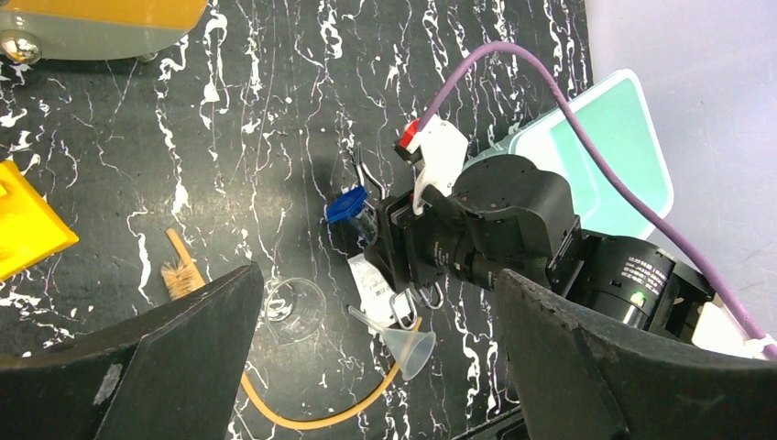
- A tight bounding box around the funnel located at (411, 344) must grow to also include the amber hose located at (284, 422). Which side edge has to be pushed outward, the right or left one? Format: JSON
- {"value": "left"}
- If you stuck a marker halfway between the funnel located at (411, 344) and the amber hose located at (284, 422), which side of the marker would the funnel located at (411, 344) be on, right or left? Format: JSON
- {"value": "right"}
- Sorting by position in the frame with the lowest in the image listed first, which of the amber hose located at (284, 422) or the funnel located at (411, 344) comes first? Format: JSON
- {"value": "the amber hose"}
